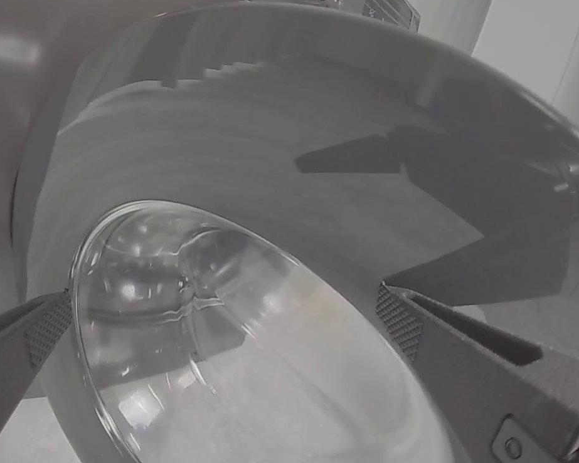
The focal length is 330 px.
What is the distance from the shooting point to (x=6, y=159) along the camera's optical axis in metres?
0.203

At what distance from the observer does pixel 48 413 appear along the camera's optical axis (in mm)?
481

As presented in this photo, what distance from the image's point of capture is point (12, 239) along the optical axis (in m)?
0.252

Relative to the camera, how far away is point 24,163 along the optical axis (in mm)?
209

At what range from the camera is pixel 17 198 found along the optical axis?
22.6cm

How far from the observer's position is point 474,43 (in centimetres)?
211.4

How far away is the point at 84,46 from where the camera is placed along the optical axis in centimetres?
18.7

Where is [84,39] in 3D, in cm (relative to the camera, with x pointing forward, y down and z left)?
(18.3, -14.0, 15.3)

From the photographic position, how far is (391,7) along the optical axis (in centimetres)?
38.9

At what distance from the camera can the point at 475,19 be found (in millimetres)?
1904

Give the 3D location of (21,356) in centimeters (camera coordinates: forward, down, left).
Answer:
(6.7, 3.8, 6.5)

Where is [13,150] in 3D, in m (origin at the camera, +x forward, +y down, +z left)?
(0.202, -0.053, 0.226)
